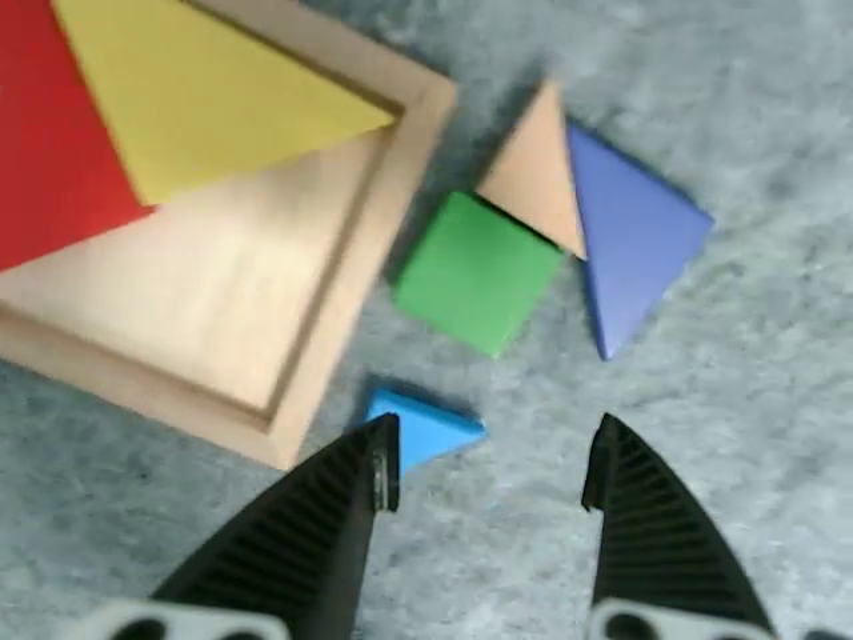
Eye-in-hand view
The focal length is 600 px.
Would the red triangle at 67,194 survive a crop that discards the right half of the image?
yes

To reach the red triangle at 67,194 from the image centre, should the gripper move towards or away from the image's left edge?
towards

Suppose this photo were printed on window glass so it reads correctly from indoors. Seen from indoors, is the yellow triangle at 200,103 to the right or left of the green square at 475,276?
left

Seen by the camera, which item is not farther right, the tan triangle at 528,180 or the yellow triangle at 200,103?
the yellow triangle

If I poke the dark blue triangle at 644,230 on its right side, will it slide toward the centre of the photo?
yes

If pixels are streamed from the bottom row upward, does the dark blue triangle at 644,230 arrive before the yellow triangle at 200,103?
yes

